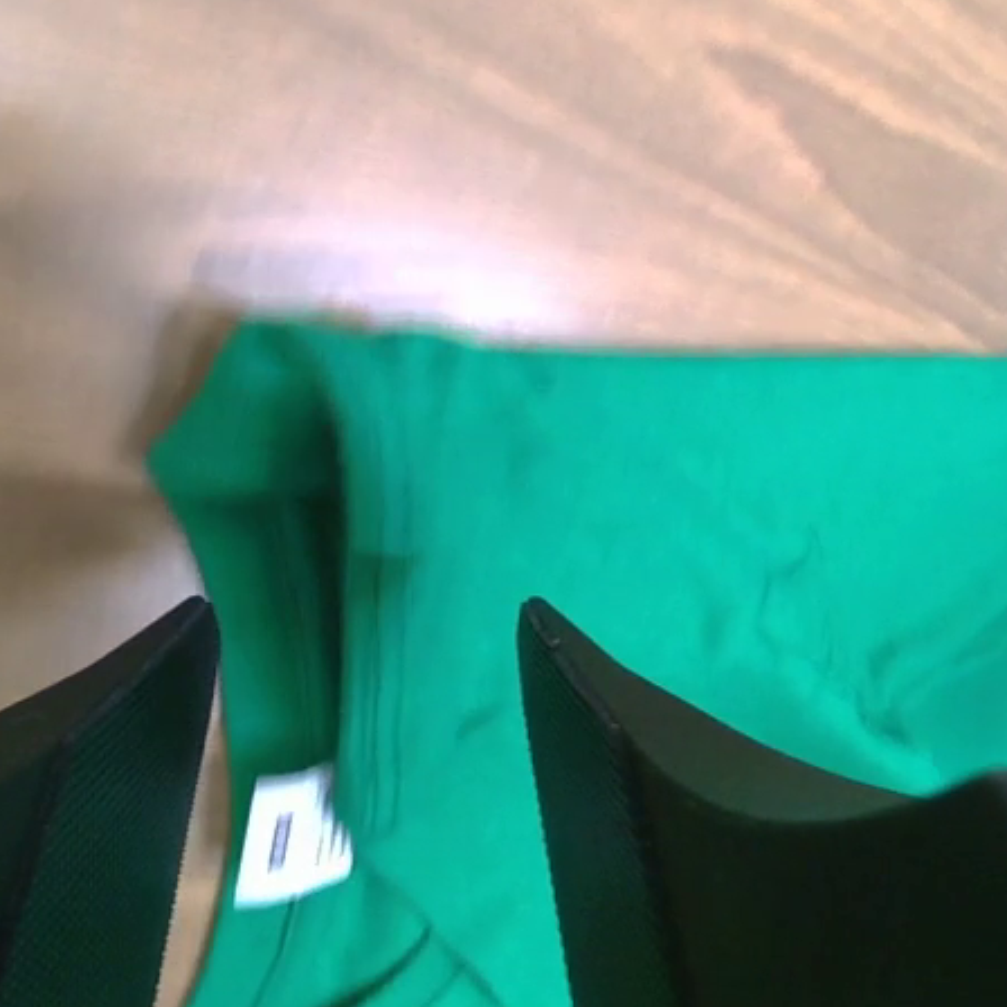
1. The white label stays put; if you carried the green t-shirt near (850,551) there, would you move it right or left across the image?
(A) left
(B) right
(A) left
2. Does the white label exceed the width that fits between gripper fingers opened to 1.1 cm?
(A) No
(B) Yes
(B) Yes
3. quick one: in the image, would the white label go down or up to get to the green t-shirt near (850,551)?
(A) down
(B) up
(B) up
